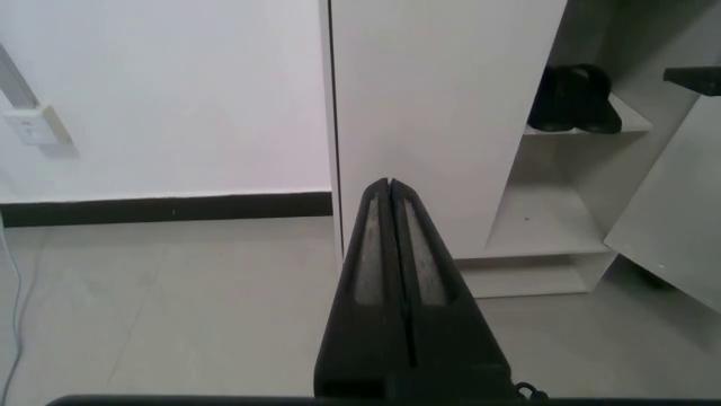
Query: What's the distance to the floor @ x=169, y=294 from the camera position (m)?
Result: 0.725m.
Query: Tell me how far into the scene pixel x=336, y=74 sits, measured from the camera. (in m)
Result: 0.404m.
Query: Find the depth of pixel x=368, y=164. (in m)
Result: 0.488m.
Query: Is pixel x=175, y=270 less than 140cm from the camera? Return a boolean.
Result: True
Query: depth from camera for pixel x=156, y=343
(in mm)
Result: 660mm.
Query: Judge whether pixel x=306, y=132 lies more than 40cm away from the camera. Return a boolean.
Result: True
